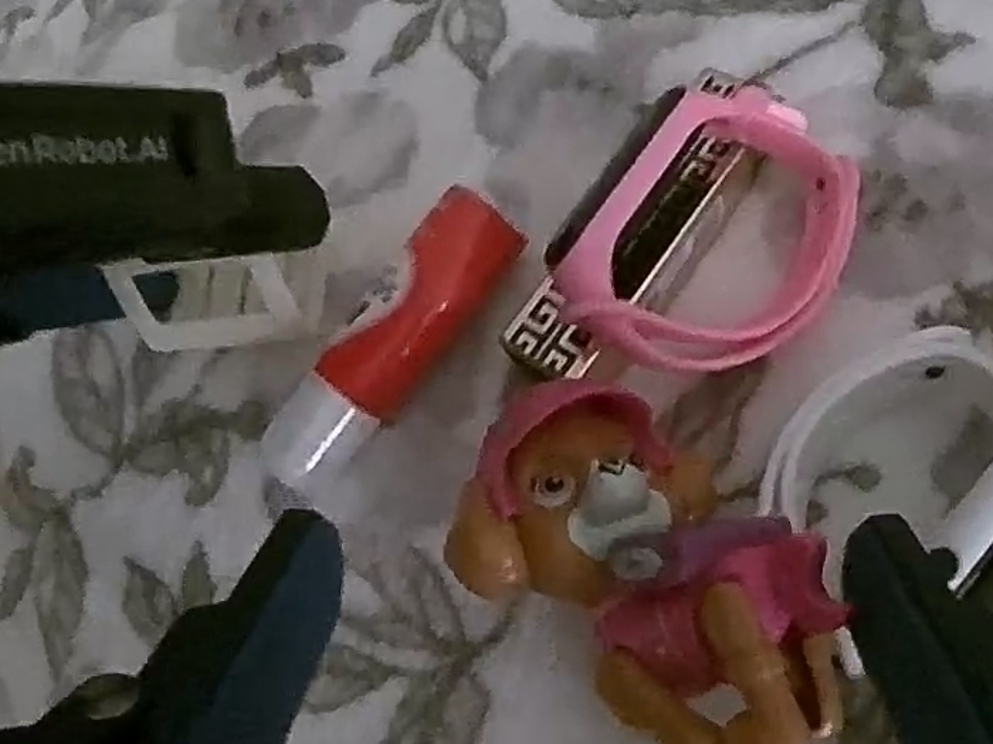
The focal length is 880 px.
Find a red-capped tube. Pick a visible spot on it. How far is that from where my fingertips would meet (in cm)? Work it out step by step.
Where the fingertips would meet: at (590, 530), depth ≈ 12.9 cm
Red-capped tube: at (366, 376), depth ≈ 18.0 cm
Forward = object depth - fingertip depth = 18.0 - 12.9 = 5.1 cm
Right of the fingertips ≈ -4.7 cm
Down from the fingertips ≈ -1.8 cm
Distance = √(forward² + right² + down²) = √(5.1² + (-4.7)² + (-1.8)²) = 7.2 cm
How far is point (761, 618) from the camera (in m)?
0.115
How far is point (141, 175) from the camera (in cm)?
11.2
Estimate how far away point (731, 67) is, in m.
0.212
